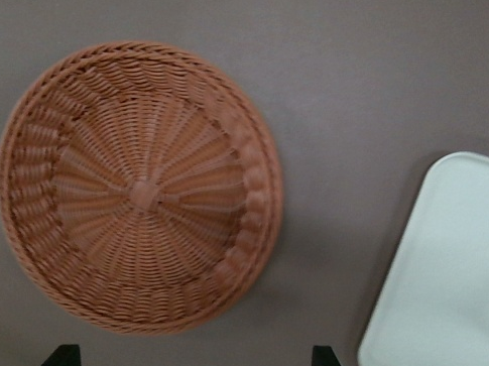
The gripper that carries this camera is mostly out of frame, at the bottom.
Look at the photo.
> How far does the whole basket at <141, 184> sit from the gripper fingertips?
The gap is 294 mm.
